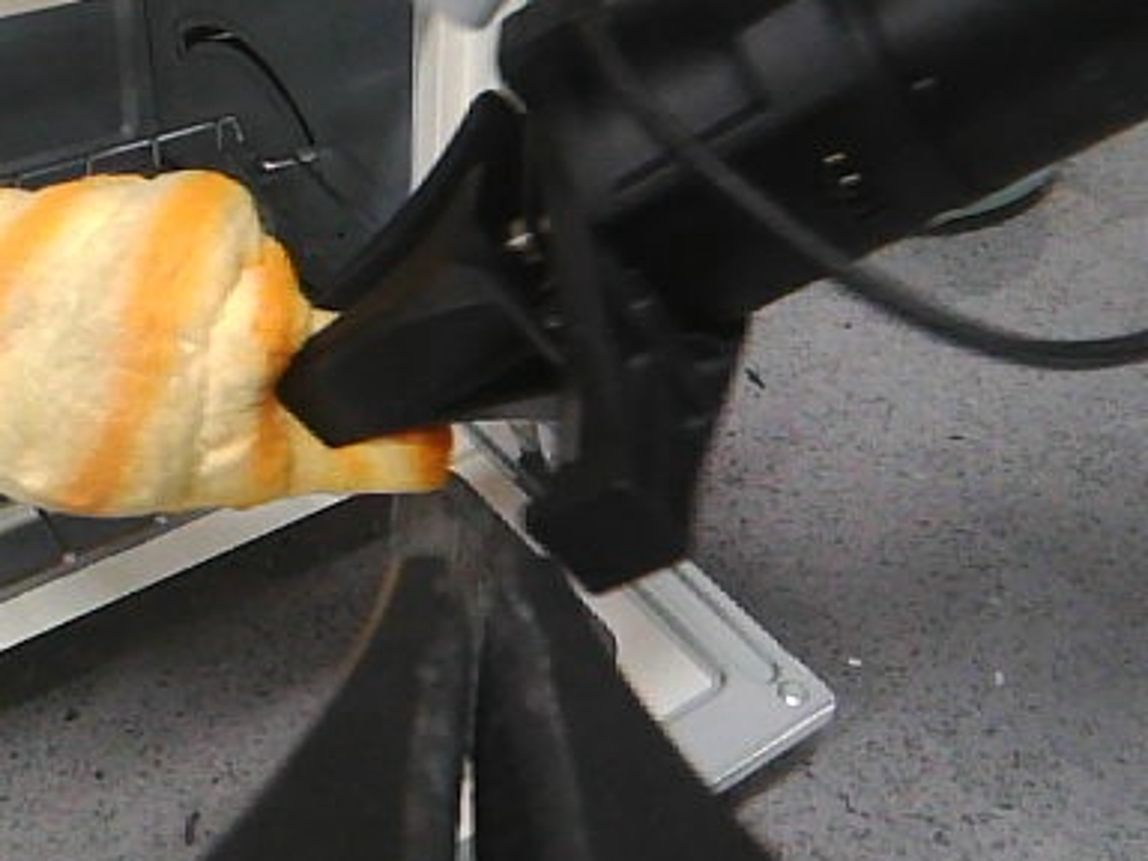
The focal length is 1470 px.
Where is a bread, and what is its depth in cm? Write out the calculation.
Pixel: (91, 336)
Endpoints: (71, 184), (92, 513)
Size in the image = √((92 − 71)² + (513 − 184)²) = 330 px
Physical size ≈ 6.5 cm
Distance from the camera = focal length × physical size / size in the image = 1470 × 6.5 / 330 = 29.0 cm
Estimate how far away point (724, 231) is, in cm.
23.2
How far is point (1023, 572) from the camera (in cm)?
44.6
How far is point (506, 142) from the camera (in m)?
0.271
